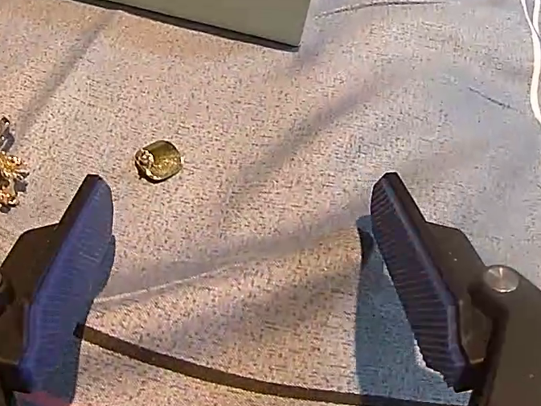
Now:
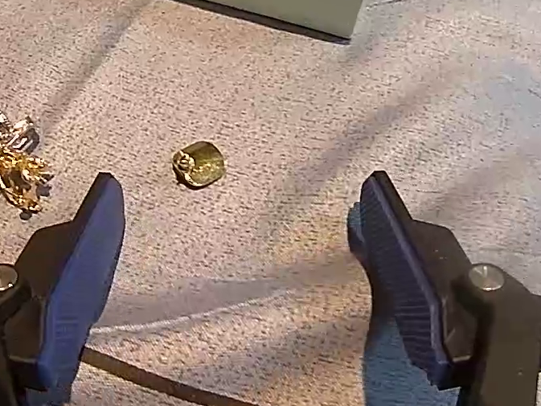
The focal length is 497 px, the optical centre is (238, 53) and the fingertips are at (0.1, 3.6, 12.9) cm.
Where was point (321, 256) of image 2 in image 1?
[268, 237]
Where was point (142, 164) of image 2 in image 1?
[107, 161]
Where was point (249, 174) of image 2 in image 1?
[204, 169]
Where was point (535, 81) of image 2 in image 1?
[477, 81]
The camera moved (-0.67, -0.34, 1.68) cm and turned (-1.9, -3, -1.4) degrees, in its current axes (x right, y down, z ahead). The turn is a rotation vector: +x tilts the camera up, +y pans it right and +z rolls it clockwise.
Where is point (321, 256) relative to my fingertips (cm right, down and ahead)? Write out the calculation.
Same point in image 1: (268, 237)
Lens distortion: too large to triangulate
Estimated depth ≈ 11.7 cm
Right of the camera ≈ 2.1 cm
Down from the camera ≈ 5.1 cm
Offset = (right, down, depth) − fingertips = (2.1, 5.1, 11.7) − (0.1, 3.6, 12.9) = (2.0, 1.5, -1.2) cm
Between the fingers? maybe
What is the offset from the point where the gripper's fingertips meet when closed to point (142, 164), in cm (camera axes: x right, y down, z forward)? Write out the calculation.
Same point in image 1: (107, 161)
Lens distortion: small
Corrected for the turn = (107, 161) rotated by (1.9, 3, 1.4) degrees = (133, 140)
Parallax in y = 140 − 164 = -24 px
Pixels from centre = 140 − 53 = 87 px
Depth = (focal length × move down − pixels from centre × move ahead) ÷ parallax = (497 × (-0.34) − 87 × 1.68) ÷ (-24) = (-168.98 − 146.16) ÷ (-24) = -315.14 ÷ (-24) = 13.1 cm
Right of the camera = (x − centre x) × depth ÷ focal length = (142 − 238) × 13.1 ÷ 497 = -2.5 cm
Down from the camera = (y − centre y) × depth ÷ focal length = (164 − 53) × 13.1 ÷ 497 = 2.9 cm
Offset = (right, down, depth) − fingertips = (-2.5, 2.9, 13.1) − (0.1, 3.6, 12.9) = (-2.6, -0.7, 0.2) cm
Between the fingers? maybe
